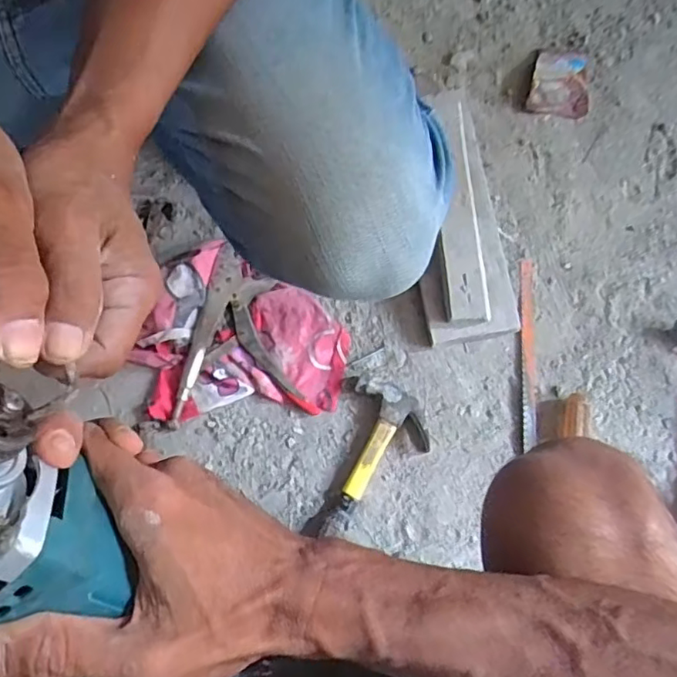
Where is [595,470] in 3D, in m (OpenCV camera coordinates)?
(0.136, 0.070, 0.309)

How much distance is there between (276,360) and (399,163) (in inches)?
14.18

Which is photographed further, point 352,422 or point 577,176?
point 577,176

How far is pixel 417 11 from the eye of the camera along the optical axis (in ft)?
2.58

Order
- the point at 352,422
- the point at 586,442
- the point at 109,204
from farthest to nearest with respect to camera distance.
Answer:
the point at 352,422 → the point at 586,442 → the point at 109,204

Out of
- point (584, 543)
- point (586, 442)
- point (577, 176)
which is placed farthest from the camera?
point (577, 176)

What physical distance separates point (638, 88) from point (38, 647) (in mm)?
825

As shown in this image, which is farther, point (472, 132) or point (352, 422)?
point (472, 132)

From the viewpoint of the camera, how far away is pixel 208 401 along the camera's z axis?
25.22 inches

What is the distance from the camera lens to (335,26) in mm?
357

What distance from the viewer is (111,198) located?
255mm

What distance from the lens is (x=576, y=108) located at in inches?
28.31

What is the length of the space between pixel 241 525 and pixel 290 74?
241 mm

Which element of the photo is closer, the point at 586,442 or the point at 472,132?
the point at 586,442

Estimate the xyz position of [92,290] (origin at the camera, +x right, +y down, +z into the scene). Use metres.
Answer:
(-0.097, -0.019, 0.232)

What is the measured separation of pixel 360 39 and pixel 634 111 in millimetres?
513

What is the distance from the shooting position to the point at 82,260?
8.99 inches

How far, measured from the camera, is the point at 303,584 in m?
0.25

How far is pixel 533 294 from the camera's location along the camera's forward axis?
657 mm

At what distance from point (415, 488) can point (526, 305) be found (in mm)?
236

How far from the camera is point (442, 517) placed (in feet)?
1.94

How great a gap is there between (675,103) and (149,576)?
796 mm

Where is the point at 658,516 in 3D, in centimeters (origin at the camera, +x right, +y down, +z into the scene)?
(15.9, 8.8, 29.1)
